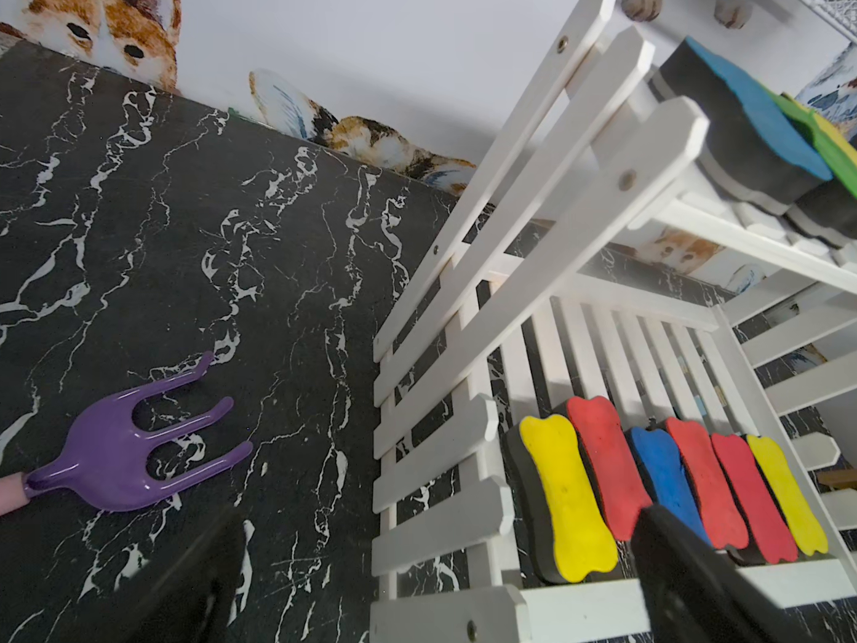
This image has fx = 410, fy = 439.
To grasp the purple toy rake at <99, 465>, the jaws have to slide left.
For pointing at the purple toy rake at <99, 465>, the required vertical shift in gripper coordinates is down.
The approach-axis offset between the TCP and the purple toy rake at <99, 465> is 0.112 metres.
